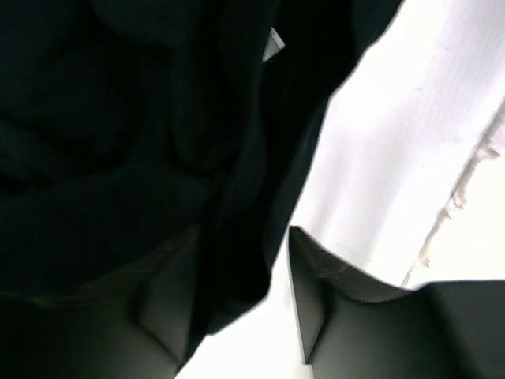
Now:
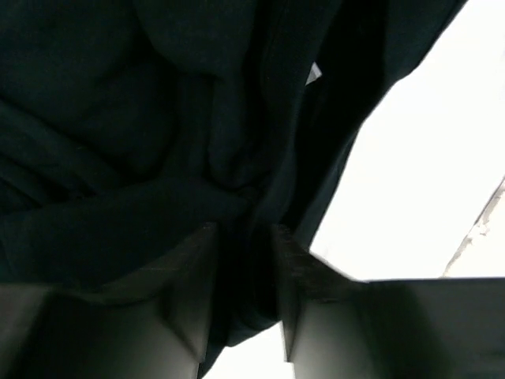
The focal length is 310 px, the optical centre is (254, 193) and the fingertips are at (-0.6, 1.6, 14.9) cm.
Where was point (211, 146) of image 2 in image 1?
[174, 127]
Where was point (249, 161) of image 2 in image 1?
[216, 142]
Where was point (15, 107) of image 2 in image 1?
out of view
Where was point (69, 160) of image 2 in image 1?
[20, 150]
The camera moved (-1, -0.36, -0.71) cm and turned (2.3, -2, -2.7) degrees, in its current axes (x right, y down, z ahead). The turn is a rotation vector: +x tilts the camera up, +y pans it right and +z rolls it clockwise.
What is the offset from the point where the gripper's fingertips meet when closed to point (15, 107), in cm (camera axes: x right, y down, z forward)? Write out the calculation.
Same point in image 1: out of view, so can't triangulate
Depth by eye ~ 13.0 cm
Right of the camera ~ -10.2 cm
Down from the camera ~ -3.7 cm
Offset = (right, down, depth) - fingertips = (-10.2, -3.7, 13.0) - (-0.6, 1.6, 14.9) = (-9.6, -5.3, -1.9) cm
Between the fingers? no
